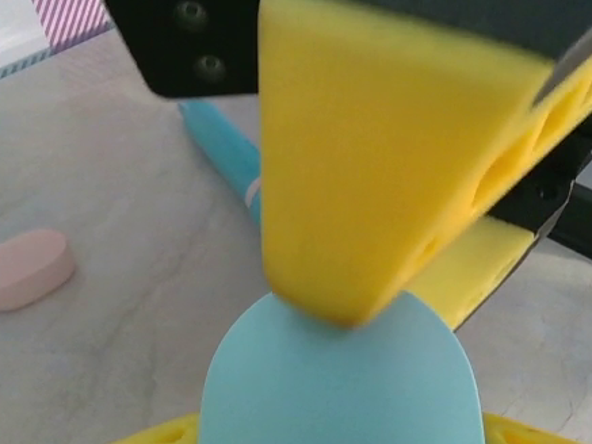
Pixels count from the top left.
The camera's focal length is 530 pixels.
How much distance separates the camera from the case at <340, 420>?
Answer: 6.4 centimetres
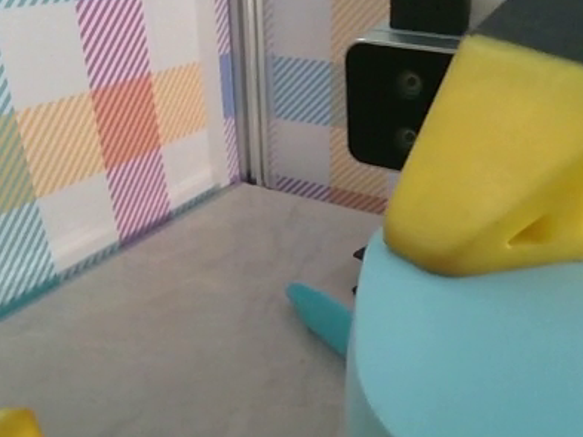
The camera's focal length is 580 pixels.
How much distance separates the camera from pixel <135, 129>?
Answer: 67.9 centimetres
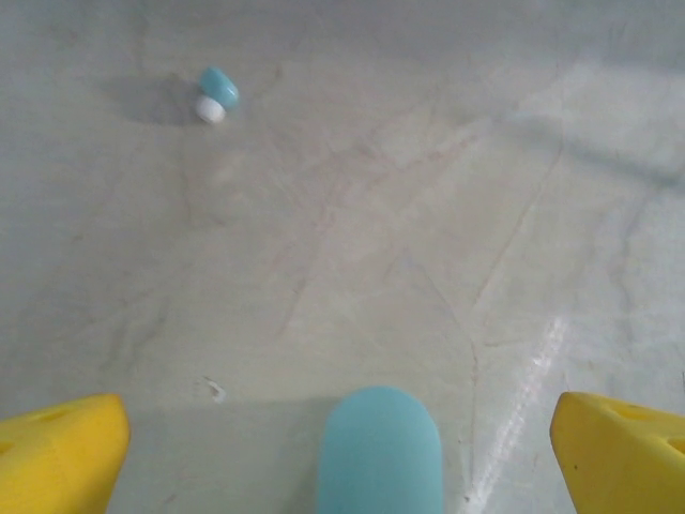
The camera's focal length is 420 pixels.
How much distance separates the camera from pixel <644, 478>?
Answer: 6.6 centimetres
